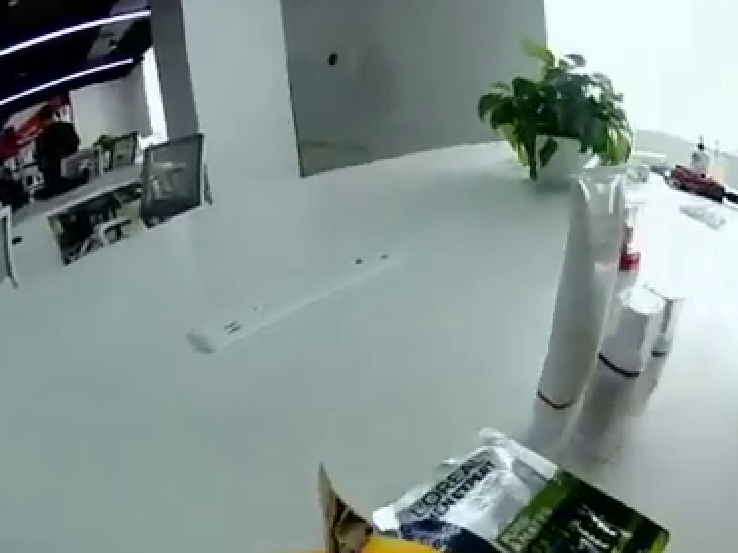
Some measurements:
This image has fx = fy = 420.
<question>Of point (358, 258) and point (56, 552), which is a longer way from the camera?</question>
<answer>point (358, 258)</answer>
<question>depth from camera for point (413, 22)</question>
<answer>256 centimetres</answer>
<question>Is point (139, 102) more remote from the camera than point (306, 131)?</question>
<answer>yes</answer>
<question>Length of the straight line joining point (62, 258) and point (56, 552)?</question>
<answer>209 centimetres</answer>
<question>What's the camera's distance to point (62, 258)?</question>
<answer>174 centimetres</answer>
